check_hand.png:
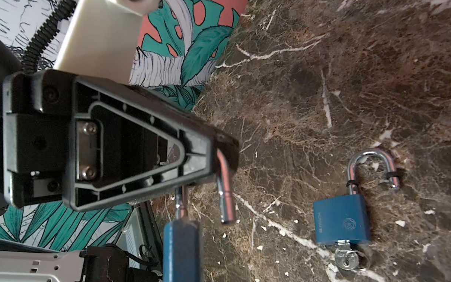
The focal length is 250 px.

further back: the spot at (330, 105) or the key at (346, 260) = The spot at (330, 105).
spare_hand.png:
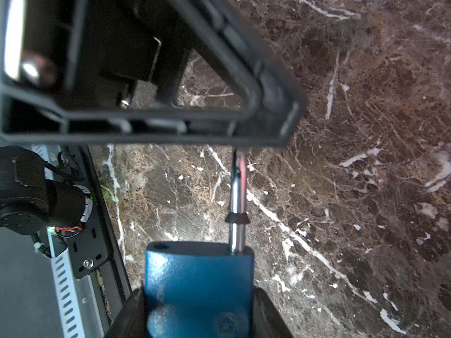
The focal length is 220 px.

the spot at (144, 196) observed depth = 31.2 centimeters.
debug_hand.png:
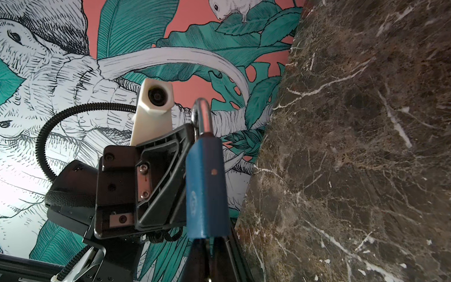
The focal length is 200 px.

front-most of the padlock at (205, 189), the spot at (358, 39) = The padlock at (205, 189).
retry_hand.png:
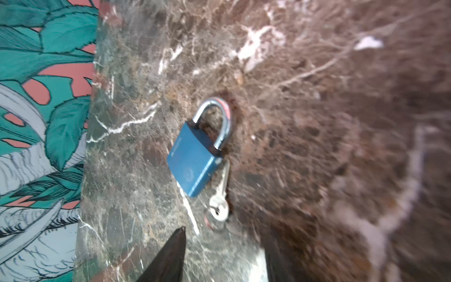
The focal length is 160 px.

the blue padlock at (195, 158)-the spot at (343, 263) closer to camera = The spot at (343, 263).
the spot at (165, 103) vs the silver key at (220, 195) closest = The silver key at (220, 195).
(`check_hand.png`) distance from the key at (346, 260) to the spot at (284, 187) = 10.4 centimeters.
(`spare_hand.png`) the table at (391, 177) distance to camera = 24.7 centimeters.
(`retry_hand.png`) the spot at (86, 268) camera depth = 30.9 centimeters.
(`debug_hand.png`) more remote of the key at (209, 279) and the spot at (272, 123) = The spot at (272, 123).
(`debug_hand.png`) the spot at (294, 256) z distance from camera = 34.3 centimeters.
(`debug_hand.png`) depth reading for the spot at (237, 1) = 57.3 centimeters.
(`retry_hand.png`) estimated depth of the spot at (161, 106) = 17.7 centimeters.
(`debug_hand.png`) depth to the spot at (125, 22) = 51.6 centimeters.
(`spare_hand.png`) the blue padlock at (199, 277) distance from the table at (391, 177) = 24.5 centimeters.
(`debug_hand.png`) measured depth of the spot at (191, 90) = 58.0 centimeters.
